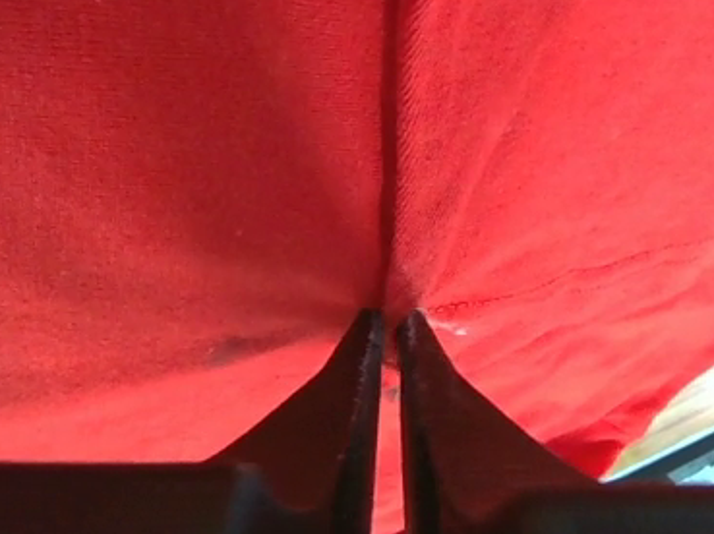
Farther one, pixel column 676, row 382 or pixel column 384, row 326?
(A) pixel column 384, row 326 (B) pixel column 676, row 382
(B) pixel column 676, row 382

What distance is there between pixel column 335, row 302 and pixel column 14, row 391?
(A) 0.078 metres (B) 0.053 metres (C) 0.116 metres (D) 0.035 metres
(B) 0.053 metres

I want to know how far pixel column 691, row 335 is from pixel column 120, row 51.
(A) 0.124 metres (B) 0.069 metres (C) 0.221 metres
(C) 0.221 metres

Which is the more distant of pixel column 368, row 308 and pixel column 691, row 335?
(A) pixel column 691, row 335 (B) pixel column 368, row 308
(A) pixel column 691, row 335

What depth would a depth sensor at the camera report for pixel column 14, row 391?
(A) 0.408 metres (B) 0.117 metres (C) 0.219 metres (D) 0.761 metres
(B) 0.117 metres

